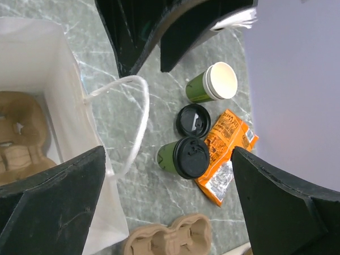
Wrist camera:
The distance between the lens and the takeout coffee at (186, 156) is 45.2 cm.
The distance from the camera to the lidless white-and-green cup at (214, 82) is 50.8 cm.
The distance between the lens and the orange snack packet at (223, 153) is 60.5 cm.
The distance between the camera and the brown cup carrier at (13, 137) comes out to 37.8 cm.
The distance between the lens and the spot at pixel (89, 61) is 48.4 cm.
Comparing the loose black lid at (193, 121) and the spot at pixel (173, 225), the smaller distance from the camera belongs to the spot at pixel (173, 225).
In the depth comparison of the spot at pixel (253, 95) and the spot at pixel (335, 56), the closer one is the spot at pixel (335, 56).
